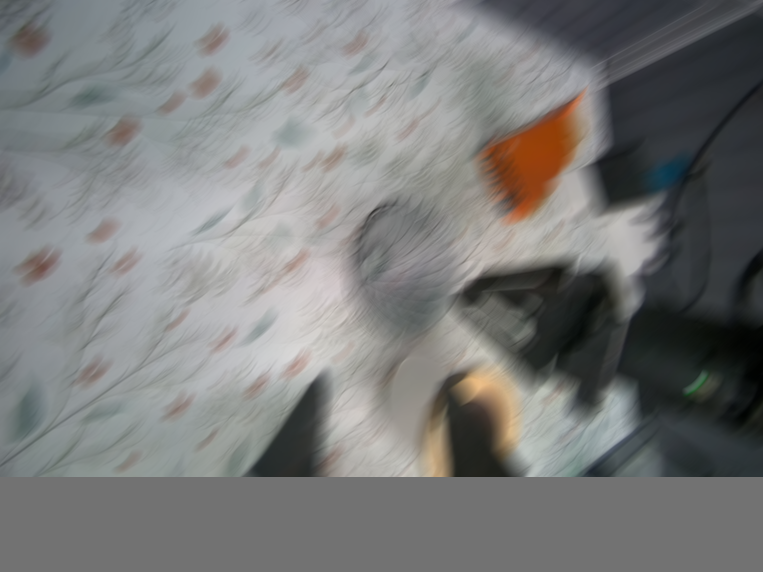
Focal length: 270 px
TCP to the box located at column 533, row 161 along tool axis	283 mm.
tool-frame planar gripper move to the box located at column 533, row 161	198 mm to the right, 17 mm up.
